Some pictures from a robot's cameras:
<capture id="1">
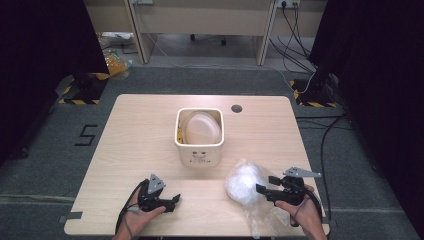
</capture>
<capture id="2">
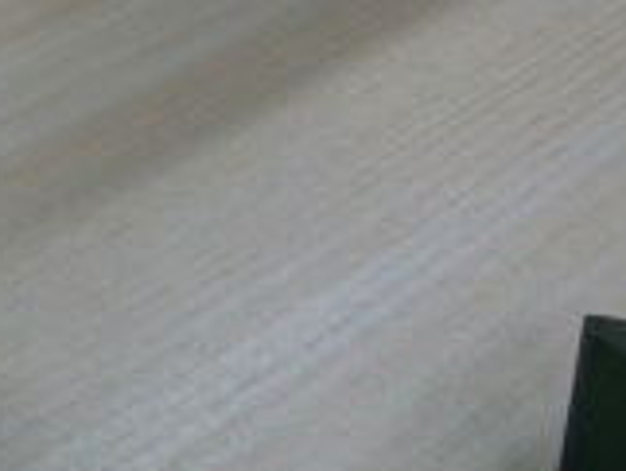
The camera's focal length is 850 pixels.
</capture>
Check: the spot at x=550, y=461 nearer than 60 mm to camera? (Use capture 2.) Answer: No.
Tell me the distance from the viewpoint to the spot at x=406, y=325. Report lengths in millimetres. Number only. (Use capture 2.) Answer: 124
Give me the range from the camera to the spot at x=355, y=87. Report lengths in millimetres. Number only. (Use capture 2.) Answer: 147
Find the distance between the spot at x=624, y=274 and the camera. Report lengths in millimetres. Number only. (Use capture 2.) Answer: 135
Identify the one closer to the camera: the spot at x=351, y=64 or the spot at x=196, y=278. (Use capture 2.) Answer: spot at x=196, y=278
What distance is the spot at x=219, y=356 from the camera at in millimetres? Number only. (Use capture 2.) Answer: 117
